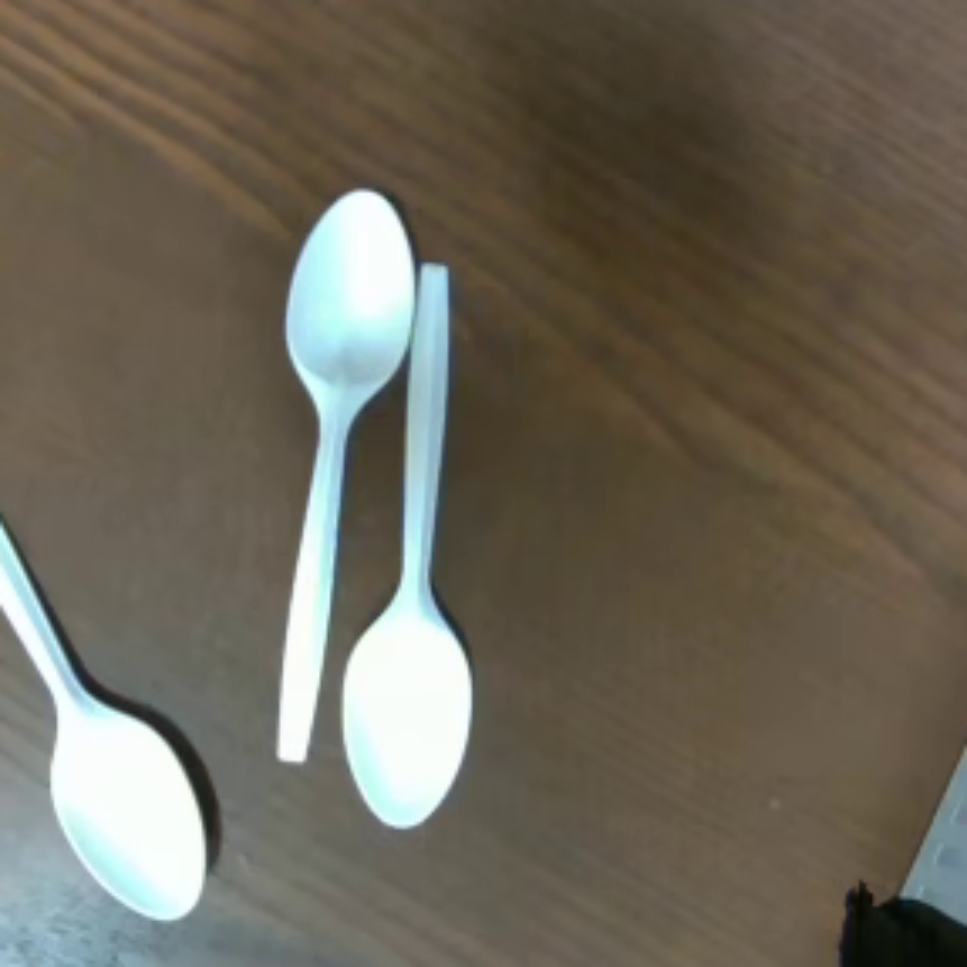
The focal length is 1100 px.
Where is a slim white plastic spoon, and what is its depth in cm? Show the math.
Pixel: (406, 675)
Opposite edges: (407, 375), (407, 827)
Span in the image = 827 − 375 = 452 px
Actual span ≈ 13.4 cm
Depth = focal length × actual span ÷ span in the image = 1100 × 13.4 ÷ 452 = 32.6 cm
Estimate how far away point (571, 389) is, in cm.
33.8
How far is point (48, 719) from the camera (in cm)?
32.2
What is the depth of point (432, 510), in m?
0.332
